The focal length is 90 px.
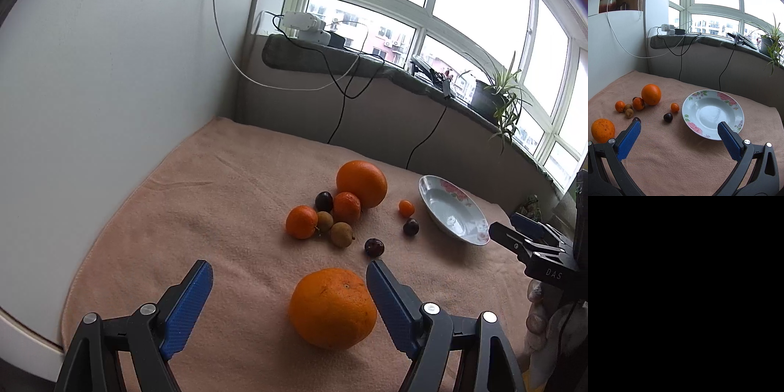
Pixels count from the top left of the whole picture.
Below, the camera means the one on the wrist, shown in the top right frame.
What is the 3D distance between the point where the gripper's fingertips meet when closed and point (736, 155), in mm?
90

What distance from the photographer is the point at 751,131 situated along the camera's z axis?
217 mm

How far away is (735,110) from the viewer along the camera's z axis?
25.5cm

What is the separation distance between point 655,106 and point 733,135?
0.827 feet

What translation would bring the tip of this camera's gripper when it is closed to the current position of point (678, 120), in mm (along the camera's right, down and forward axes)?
(-11, 29, 121)

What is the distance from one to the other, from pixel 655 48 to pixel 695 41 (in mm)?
260

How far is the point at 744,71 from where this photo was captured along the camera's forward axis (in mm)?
395

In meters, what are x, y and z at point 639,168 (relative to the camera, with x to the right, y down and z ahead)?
(-0.093, 0.152, 0.135)

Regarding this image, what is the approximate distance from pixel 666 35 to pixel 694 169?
58.8cm

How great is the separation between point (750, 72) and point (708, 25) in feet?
3.093

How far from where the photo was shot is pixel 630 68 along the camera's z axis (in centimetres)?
46.4

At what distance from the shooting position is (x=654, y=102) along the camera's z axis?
0.264 m

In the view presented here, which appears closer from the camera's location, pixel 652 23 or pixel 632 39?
pixel 632 39

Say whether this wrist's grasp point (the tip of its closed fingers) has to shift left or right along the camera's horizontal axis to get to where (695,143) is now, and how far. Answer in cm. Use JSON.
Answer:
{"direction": "right", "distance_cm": 3.2}

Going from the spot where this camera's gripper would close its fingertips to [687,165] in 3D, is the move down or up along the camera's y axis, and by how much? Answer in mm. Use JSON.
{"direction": "down", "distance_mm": 106}

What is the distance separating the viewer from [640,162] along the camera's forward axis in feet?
0.481

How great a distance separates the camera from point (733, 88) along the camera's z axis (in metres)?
0.473

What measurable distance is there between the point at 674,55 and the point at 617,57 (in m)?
0.319

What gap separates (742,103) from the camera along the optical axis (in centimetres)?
31.1

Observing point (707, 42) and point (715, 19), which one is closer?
point (707, 42)

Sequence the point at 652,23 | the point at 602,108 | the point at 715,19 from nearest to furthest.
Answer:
the point at 602,108 → the point at 652,23 → the point at 715,19

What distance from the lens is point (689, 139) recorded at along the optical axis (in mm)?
206

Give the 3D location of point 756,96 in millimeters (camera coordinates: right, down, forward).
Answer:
(429, -5, 438)

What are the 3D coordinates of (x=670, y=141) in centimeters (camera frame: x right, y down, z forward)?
(-3.4, 10.2, 19.9)

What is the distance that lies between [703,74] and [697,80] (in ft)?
0.170

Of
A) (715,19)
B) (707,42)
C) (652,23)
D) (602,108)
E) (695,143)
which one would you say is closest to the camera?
(695,143)

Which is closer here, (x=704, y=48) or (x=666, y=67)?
(x=704, y=48)
